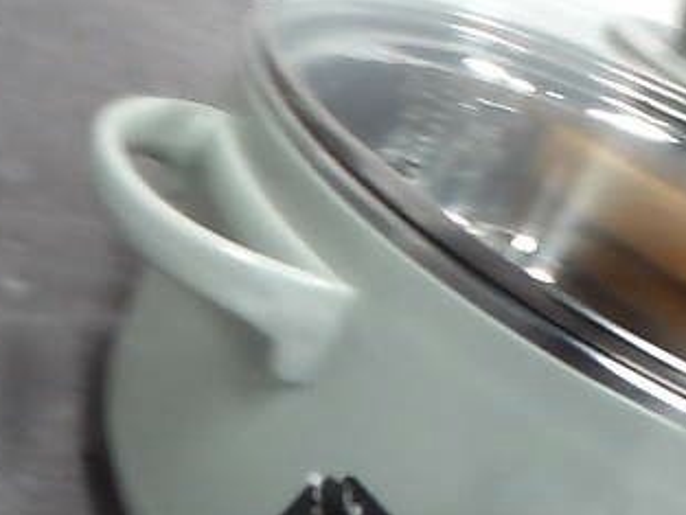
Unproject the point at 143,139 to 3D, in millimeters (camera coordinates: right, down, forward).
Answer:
(-45, -26, 224)

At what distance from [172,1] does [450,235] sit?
55.7 cm

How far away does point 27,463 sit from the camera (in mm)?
285

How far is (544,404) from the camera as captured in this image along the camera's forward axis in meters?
0.17

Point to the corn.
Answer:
(684, 242)

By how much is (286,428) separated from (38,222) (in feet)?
0.74

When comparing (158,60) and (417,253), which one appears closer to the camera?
(417,253)

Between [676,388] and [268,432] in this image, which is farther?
[268,432]

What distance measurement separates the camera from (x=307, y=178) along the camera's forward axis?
0.20 metres

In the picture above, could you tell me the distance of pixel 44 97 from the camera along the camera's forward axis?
1.615 feet

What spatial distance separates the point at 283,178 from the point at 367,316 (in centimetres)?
3.7

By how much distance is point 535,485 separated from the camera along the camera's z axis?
0.579ft

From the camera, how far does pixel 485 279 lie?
175 millimetres

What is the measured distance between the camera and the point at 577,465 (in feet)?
0.57

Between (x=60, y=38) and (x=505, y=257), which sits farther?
(x=60, y=38)

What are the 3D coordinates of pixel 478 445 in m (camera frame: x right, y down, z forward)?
(0.025, 0.034, 0.179)

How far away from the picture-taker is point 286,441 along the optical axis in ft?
0.67
